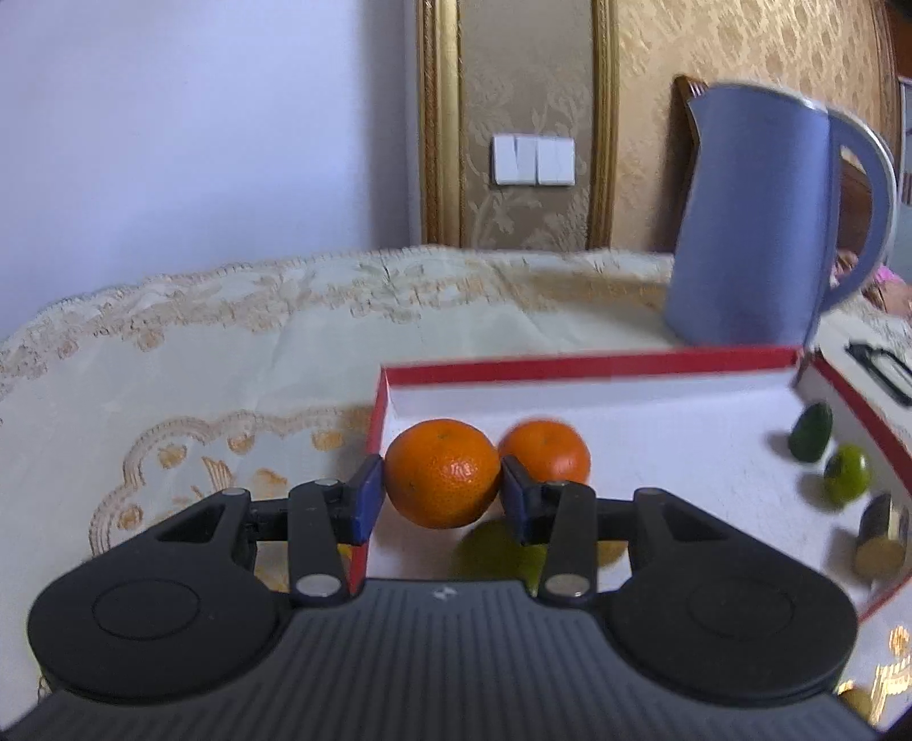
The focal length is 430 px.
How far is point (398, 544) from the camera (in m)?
0.17
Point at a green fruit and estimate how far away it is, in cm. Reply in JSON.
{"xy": [802, 443], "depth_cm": 18.8}
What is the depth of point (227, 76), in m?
0.56
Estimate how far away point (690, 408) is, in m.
0.24
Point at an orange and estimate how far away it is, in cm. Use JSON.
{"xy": [442, 469], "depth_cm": 13.2}
